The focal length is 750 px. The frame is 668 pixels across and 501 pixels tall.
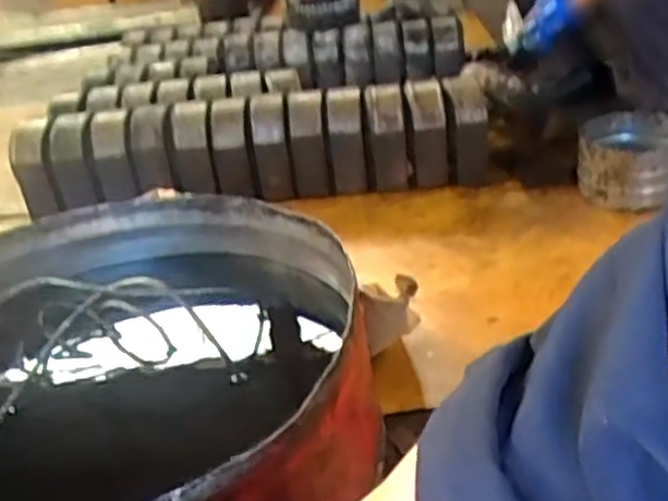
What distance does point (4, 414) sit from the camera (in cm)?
80.9

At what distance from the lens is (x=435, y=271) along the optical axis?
141.1cm

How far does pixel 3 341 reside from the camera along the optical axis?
897 mm

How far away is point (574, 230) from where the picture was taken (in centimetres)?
146.3

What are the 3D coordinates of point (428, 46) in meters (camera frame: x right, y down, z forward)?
(0.254, -0.547, 2.010)

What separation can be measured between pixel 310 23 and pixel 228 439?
1262 mm

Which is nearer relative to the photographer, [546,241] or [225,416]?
[225,416]

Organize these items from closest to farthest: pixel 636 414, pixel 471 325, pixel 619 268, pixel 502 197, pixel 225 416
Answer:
pixel 636 414 → pixel 619 268 → pixel 225 416 → pixel 471 325 → pixel 502 197

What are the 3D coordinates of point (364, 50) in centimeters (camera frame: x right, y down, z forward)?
(8.7, -56.6, 213.7)

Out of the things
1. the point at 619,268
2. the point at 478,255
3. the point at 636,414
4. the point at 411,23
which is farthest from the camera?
the point at 411,23

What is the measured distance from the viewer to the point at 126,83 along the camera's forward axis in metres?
2.148

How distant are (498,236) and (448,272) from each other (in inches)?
6.35

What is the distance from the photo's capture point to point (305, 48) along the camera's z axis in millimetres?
2067

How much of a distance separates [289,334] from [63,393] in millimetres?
323

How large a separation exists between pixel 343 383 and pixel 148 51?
2.001m

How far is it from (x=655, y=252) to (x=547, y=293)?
1095mm

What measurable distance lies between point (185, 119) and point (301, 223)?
1145mm

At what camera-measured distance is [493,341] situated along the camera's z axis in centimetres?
126.4

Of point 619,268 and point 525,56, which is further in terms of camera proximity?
point 525,56

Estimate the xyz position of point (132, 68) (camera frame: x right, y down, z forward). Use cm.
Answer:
(-60.1, -54.5, 229.0)

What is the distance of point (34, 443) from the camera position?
2.942 ft

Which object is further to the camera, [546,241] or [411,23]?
[411,23]

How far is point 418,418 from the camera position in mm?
1119
